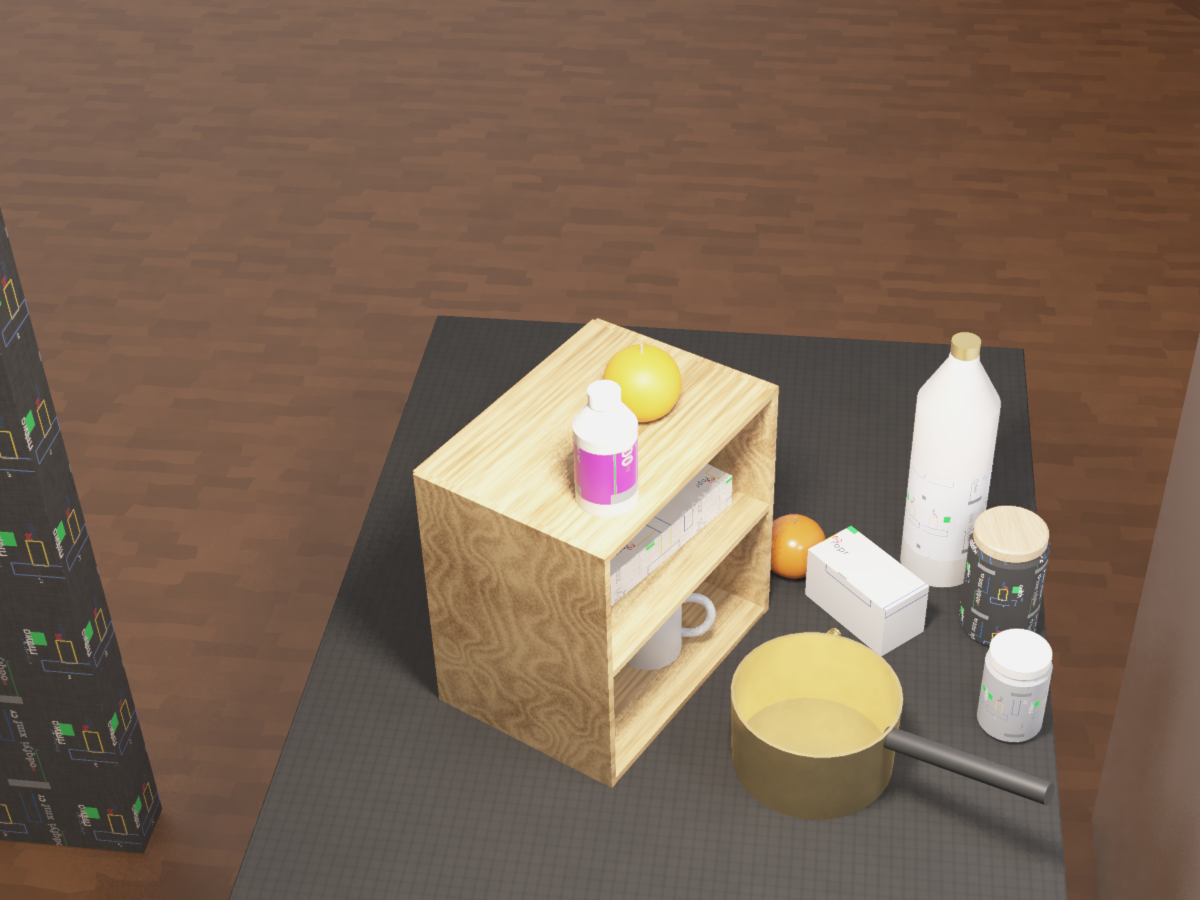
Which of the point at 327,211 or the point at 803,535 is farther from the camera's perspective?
the point at 327,211

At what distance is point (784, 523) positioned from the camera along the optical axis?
2.048m

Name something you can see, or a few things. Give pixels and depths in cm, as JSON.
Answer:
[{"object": "pot", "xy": [832, 717], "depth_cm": 190.1}]

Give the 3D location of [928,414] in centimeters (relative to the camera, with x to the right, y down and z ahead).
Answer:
(34.9, -3.8, 192.6)

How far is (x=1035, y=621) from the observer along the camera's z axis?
6.471 ft

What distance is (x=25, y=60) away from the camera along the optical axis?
523.5 cm

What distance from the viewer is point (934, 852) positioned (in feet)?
5.794

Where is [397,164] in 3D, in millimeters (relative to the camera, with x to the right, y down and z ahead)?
(-526, -742, 4715)

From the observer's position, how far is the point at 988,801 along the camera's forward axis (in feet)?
5.951

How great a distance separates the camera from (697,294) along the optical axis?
4212 mm

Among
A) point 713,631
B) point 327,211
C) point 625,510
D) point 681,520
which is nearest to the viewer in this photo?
point 625,510

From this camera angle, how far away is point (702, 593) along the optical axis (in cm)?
204.7

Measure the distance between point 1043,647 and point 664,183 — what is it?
2.925m

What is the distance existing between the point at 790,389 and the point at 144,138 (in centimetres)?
299.8

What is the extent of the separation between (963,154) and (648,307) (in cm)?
106.2

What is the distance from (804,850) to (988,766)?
0.665 feet

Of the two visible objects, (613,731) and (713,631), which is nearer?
(613,731)

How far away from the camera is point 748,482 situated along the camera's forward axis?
1.931m
